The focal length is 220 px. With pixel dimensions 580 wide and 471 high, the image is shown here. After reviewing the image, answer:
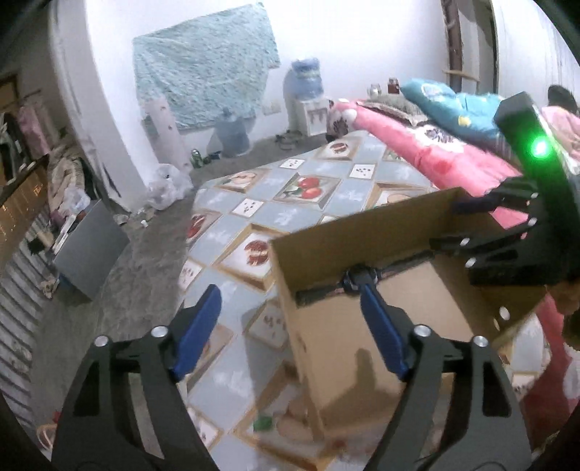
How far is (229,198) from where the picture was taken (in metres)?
0.549

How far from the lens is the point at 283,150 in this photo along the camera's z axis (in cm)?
187.2

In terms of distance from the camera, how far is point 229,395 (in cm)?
22.7

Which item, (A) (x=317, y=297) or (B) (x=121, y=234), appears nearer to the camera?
(A) (x=317, y=297)

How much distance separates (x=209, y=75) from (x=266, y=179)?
1723 millimetres

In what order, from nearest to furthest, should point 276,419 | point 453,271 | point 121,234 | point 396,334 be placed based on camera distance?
point 396,334
point 276,419
point 453,271
point 121,234

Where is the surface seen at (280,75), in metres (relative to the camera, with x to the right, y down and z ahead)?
(-0.109, -1.454, 1.725)

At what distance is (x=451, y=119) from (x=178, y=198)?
69.93 inches

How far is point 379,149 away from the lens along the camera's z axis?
558 mm

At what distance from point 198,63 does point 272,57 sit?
2.235ft

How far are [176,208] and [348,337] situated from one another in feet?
5.122

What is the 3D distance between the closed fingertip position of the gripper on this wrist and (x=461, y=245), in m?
0.139

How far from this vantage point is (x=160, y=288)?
97.6 cm

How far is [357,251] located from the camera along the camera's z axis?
31.1 cm

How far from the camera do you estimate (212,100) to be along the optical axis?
171.2 cm

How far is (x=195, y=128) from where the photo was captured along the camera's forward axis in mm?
1833

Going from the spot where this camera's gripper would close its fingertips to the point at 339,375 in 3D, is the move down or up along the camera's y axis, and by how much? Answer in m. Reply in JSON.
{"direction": "down", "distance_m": 0.146}

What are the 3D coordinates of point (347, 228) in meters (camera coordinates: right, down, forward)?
(0.071, -0.002, 0.278)

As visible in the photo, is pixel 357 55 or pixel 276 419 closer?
pixel 276 419

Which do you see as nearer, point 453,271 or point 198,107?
point 453,271

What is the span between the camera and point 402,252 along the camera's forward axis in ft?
1.105

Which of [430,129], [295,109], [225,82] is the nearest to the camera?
[430,129]

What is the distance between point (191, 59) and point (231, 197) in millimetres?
1813

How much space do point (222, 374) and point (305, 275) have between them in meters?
0.189

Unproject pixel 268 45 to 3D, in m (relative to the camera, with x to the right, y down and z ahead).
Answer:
(-0.213, -1.681, 1.493)

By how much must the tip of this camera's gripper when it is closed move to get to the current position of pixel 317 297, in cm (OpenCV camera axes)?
(3.8, 6.4, 18.6)

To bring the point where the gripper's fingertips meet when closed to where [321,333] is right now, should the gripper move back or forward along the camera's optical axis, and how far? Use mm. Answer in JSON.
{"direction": "forward", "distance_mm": 145}
